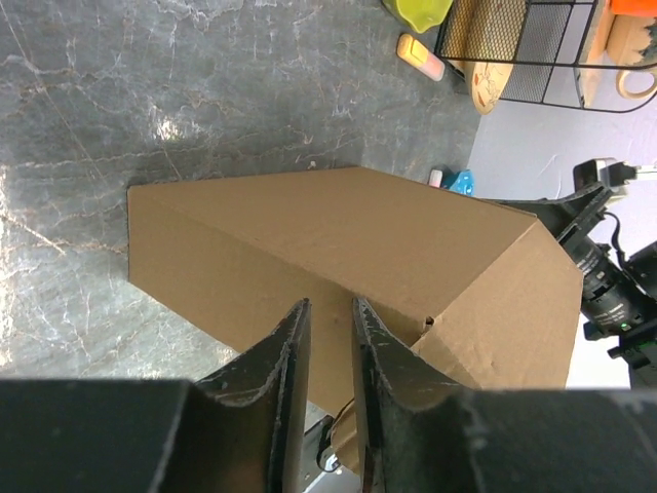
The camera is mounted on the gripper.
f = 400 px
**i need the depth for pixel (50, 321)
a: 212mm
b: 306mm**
a

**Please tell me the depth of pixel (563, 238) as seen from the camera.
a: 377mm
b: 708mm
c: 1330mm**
a

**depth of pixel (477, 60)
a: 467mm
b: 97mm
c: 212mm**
a

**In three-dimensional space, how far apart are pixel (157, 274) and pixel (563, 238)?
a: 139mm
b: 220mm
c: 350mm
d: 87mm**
c

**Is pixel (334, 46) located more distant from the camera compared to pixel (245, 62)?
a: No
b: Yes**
b

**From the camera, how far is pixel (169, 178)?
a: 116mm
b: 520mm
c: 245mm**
c

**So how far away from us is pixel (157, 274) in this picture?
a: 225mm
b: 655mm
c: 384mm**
a

